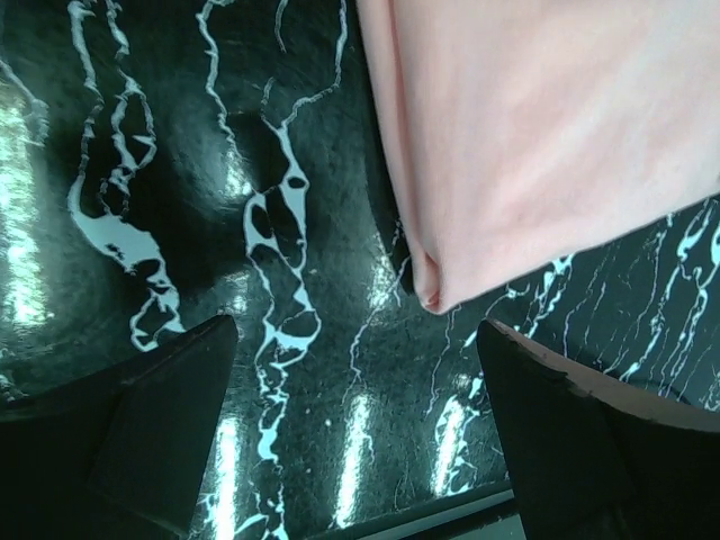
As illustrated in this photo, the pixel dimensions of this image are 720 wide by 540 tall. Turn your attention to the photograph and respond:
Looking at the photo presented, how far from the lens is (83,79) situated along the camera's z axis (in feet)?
0.414

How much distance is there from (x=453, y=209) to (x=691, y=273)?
25.6 cm

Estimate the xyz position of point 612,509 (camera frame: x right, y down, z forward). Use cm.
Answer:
(4.1, 3.9, 7.1)

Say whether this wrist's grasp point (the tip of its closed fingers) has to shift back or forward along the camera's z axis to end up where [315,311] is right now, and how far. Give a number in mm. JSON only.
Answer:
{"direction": "forward", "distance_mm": 41}

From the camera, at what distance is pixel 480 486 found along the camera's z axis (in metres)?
0.303

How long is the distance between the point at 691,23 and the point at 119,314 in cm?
27.5

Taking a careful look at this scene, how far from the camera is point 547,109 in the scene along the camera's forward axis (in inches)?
6.93

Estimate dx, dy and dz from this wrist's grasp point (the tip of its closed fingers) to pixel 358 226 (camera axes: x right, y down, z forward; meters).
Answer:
(0.000, -0.039, 0.035)

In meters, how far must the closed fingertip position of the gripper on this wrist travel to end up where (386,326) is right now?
0.064

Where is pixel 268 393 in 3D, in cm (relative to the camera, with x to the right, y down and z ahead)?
(-4.2, 5.3, 19.6)

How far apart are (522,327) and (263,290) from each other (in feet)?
0.519

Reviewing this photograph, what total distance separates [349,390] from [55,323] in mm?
126

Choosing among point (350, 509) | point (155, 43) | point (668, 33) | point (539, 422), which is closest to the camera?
point (539, 422)

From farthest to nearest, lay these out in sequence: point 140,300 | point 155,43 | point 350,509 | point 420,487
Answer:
point 420,487 > point 350,509 > point 140,300 > point 155,43

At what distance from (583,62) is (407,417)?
0.190 metres

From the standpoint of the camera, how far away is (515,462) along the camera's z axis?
4.53 inches

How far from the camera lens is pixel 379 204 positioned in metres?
0.184

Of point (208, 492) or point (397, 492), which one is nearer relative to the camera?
point (208, 492)

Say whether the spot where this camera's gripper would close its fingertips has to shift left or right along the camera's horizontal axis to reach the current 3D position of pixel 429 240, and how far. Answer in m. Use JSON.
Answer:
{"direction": "right", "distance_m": 0.029}

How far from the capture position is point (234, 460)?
0.661 ft

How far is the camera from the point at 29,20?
0.383 feet

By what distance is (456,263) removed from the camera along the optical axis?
0.181 meters

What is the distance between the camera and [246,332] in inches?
7.08

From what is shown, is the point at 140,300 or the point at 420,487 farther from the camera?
the point at 420,487

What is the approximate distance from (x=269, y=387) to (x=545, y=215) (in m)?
0.144

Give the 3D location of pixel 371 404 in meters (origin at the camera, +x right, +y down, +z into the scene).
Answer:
(0.005, 0.067, 0.226)

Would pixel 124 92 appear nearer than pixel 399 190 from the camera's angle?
Yes
